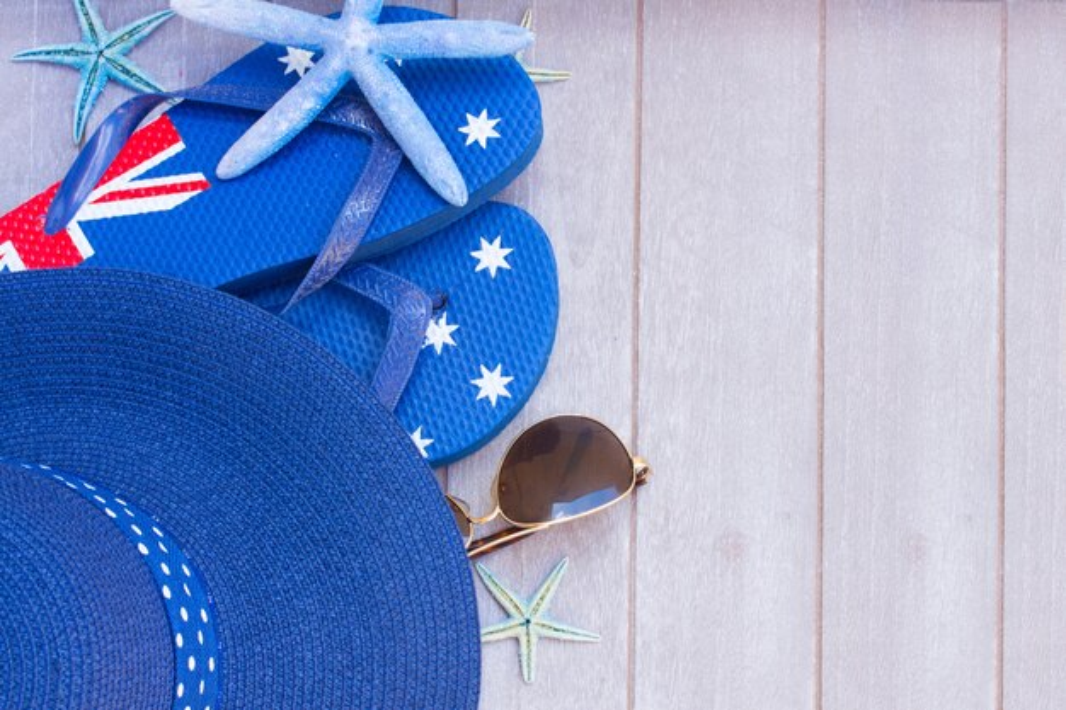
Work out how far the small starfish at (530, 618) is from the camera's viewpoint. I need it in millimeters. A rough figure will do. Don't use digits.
seven hundred sixty-nine millimetres

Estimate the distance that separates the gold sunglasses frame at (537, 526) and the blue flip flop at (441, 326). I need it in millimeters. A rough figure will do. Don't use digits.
ninety-six millimetres

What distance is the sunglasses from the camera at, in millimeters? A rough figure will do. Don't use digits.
seven hundred fifty-nine millimetres

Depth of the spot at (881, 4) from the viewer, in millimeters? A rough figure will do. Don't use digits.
seven hundred eighty-two millimetres

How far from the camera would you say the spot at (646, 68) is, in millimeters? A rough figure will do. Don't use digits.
seven hundred eighty-one millimetres

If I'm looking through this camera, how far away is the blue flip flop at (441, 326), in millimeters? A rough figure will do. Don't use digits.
seven hundred fifty-three millimetres

